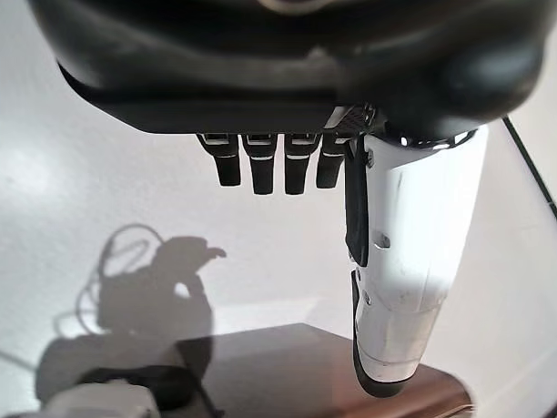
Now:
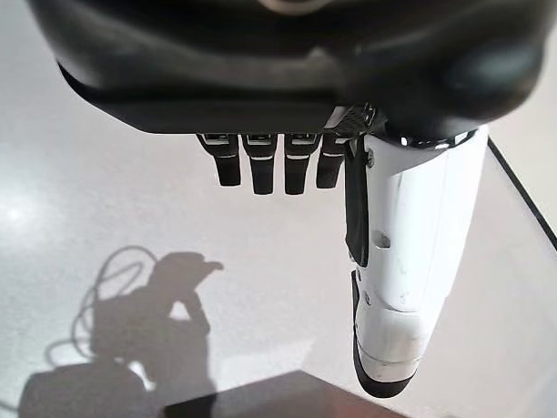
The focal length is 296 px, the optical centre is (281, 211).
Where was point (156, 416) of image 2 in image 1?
[168, 350]
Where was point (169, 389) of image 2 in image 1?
[181, 328]
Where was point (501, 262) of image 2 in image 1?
[505, 245]
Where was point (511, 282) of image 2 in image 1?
[513, 265]
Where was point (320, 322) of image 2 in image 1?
[324, 283]
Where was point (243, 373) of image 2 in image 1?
[249, 321]
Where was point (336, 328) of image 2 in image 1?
[339, 289]
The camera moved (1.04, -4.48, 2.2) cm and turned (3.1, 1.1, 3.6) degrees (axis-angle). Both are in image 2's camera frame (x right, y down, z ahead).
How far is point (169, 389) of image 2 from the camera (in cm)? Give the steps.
Same point in image 1: (181, 328)
Lens distortion: small
Without the rotation = (181, 328) rotated by (-3.1, -1.1, -3.6) degrees = (180, 354)
Shift in y = 354 − 389 = -35 px
Pixels from centre = 354 − 211 = 143 px
Depth = (focal length × move down − pixels from centre × move ahead) / shift = (296 × (-4.48) − 143 × 2.2) / (-35) = (-1326.08 − 314.6) / (-35) = -1640.68 / (-35) = 46.9 cm
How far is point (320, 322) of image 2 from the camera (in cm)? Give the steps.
Same point in image 1: (324, 283)
Lens distortion: small
Without the rotation = (324, 283) rotated by (-3.1, -1.1, -3.6) degrees = (324, 297)
Shift in y = 297 − 322 = -25 px
Pixels from centre = 297 − 211 = 86 px
Depth = (focal length × move down − pixels from centre × move ahead) / shift = (296 × (-4.48) − 86 × 2.2) / (-25) = (-1326.08 − 189.2) / (-25) = -1515.28 / (-25) = 60.6 cm
